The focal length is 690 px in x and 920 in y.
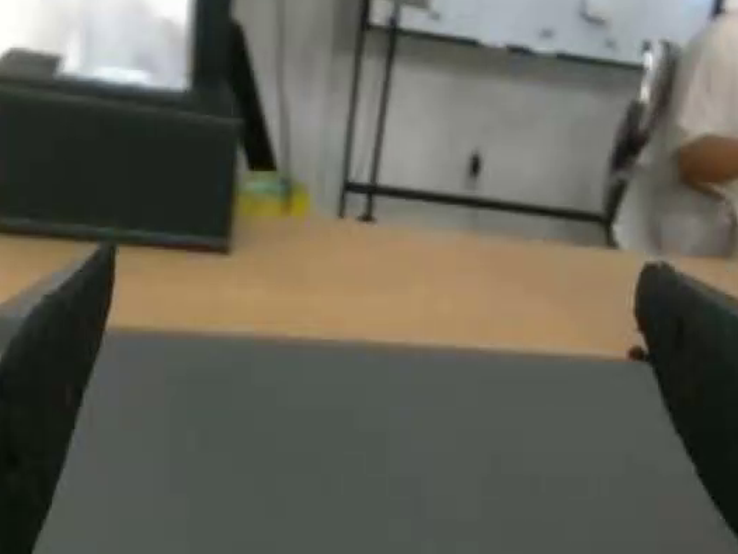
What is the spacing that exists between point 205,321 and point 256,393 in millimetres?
85

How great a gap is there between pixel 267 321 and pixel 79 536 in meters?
0.22

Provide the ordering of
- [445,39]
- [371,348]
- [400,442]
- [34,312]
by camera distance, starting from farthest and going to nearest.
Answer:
[445,39] > [371,348] > [400,442] > [34,312]

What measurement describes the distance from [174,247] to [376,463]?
10.86 inches

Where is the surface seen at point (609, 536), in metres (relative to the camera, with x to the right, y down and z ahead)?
(0.128, 0.104, 0.372)

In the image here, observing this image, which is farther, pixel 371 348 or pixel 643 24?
pixel 643 24

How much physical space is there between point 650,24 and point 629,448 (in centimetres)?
304.1

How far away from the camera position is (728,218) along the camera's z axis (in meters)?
1.91

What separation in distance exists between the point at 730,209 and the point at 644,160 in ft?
1.06

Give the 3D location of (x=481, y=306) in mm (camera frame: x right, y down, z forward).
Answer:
(96, 19, 598)

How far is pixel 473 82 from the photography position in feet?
10.48

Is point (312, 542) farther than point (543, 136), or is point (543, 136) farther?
point (543, 136)

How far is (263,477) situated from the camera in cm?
34.7

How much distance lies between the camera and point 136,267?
530 mm

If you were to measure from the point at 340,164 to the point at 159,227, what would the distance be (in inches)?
104.09

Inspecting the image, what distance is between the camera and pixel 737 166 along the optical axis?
73.71 inches

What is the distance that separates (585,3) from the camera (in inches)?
119.38

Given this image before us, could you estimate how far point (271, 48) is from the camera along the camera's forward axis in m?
2.90

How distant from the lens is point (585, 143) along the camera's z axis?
3.44m

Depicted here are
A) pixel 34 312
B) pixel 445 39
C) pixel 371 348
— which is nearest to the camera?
pixel 34 312

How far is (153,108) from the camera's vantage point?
1.776 ft

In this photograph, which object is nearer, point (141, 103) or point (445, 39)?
point (141, 103)

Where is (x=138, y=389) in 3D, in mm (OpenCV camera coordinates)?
(-135, 49, 390)
